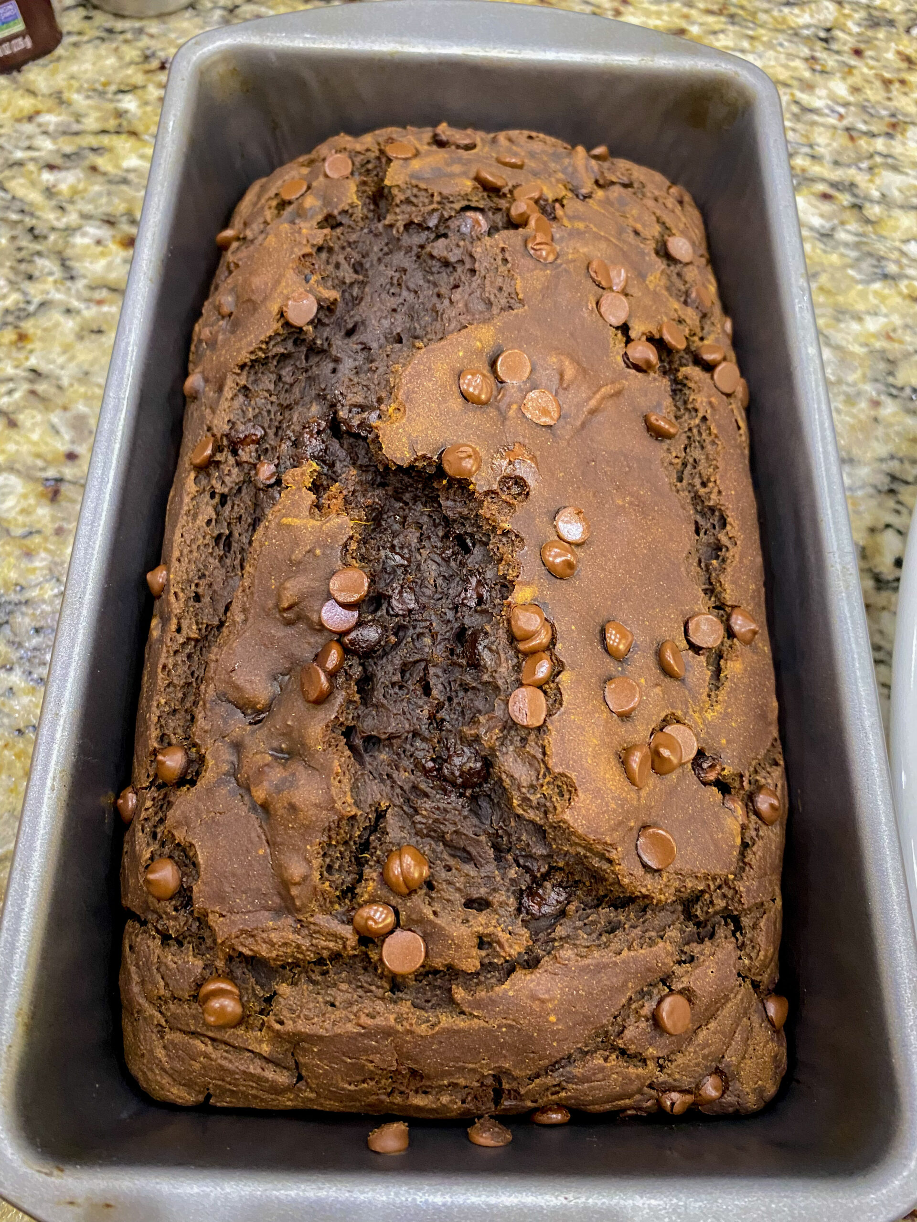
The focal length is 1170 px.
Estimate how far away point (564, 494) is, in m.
0.222
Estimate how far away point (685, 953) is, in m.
0.218
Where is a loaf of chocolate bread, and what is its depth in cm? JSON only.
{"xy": [456, 660], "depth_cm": 21.7}
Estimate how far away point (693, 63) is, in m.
0.272
